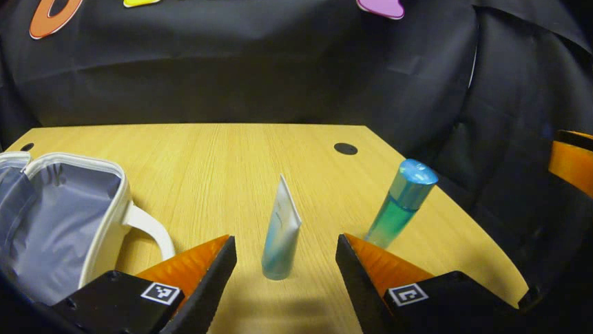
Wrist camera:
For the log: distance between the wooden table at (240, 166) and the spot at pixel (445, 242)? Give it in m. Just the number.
0.348
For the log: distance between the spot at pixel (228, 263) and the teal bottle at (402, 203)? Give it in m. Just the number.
0.134
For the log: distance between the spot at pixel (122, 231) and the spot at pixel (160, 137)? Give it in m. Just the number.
0.286
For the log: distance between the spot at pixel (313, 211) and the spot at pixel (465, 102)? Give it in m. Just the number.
0.634
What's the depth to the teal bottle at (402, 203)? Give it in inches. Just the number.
6.1
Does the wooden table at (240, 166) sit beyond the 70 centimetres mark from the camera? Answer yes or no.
No
